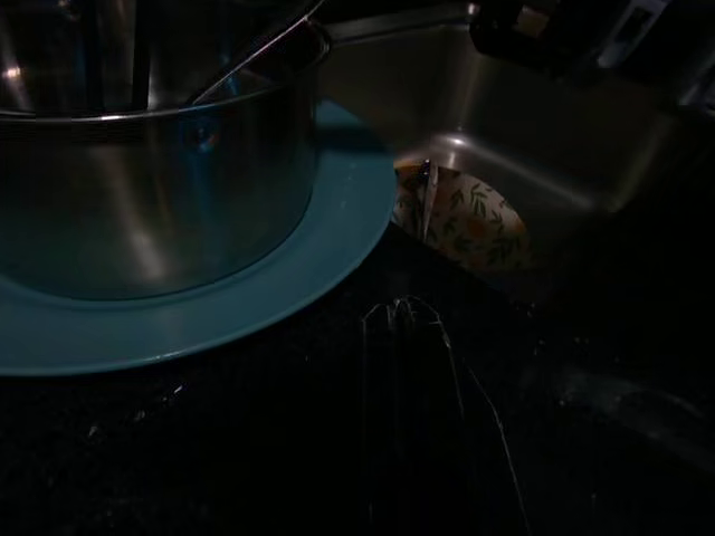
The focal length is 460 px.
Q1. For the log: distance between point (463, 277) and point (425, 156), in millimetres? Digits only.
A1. 410

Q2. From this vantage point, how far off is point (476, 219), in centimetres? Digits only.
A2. 42.4

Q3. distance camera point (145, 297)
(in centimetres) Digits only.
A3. 17.1

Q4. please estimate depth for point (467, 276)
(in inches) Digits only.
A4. 8.1

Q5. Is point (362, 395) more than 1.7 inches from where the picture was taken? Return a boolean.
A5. true

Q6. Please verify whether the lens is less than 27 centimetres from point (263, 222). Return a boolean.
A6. true

